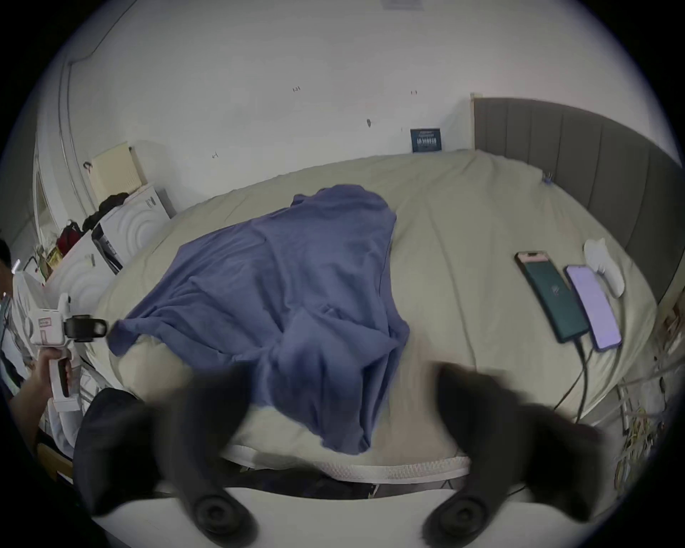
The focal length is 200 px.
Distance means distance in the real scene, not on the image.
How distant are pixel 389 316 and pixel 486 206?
360 millimetres

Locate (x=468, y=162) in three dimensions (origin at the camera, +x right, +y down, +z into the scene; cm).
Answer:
(46.8, -41.5, 58.8)

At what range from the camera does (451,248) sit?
299 mm

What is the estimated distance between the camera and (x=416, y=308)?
0.776 ft

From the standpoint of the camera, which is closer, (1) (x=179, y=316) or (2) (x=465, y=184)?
(1) (x=179, y=316)

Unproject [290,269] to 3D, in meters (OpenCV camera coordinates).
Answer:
(-0.083, -0.008, 0.315)

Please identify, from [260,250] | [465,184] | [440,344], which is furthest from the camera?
[465,184]

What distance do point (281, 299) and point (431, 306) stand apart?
0.203 meters

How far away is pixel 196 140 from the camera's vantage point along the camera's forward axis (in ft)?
3.028

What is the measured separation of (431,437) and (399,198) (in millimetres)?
459

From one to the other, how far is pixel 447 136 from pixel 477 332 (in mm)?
1180

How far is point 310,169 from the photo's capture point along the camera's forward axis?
3.069ft

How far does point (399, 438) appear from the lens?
0.140 meters

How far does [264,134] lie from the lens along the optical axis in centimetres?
94.0

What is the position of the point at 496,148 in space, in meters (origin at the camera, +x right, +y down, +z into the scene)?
(0.686, -0.561, 0.618)

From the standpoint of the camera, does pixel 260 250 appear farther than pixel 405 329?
Yes

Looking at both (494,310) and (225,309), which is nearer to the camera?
(494,310)

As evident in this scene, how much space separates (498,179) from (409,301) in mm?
524

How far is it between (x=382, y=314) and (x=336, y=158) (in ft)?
3.561

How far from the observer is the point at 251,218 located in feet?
1.835

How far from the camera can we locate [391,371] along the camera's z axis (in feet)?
0.580

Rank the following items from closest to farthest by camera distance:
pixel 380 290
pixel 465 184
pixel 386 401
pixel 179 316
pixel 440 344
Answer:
pixel 386 401 → pixel 440 344 → pixel 380 290 → pixel 179 316 → pixel 465 184

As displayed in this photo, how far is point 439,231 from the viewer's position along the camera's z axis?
0.334 m
